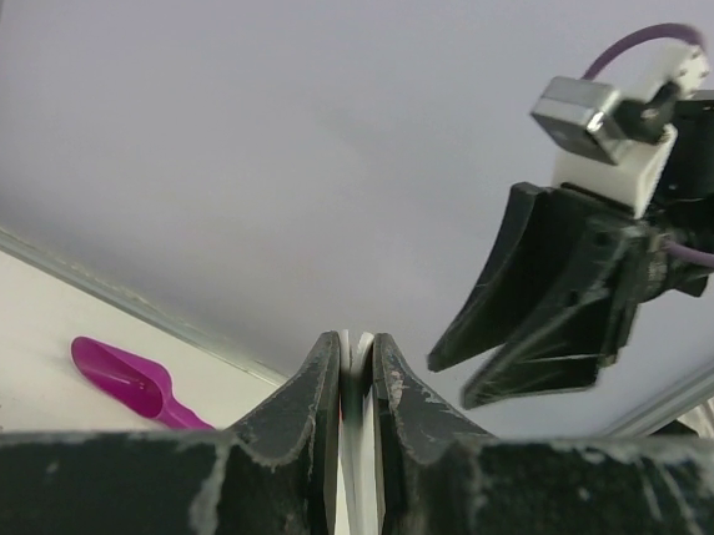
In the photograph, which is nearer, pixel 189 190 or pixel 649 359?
pixel 189 190

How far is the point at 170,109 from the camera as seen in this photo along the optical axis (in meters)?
0.56

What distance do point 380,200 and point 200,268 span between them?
0.27 metres

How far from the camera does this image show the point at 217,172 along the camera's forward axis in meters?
0.60

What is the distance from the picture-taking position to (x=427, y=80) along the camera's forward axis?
1.741ft

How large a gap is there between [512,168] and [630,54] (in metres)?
0.16

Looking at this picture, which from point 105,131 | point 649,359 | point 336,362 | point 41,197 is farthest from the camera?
point 649,359

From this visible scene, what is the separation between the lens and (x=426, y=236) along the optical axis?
2.064 feet

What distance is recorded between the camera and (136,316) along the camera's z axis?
0.67 metres

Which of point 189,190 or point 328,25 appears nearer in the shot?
point 328,25

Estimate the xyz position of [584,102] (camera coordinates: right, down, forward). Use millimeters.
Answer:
(107, -78, 228)

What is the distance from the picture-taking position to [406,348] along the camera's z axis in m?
0.73

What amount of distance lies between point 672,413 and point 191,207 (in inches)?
30.22

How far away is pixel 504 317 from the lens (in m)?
0.30

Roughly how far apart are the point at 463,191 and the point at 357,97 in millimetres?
168

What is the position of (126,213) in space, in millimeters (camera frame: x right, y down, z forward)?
(-300, -70, 636)

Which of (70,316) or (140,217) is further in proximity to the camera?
(140,217)

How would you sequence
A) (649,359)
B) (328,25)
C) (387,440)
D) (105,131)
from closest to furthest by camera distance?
(387,440)
(328,25)
(105,131)
(649,359)

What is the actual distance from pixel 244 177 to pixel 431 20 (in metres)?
0.28

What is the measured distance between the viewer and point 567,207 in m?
0.27

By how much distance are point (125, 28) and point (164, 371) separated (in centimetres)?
37.1

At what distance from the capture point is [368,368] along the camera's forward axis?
13.5cm

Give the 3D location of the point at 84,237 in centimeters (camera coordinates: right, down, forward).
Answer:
(-36.8, -4.0, 65.8)
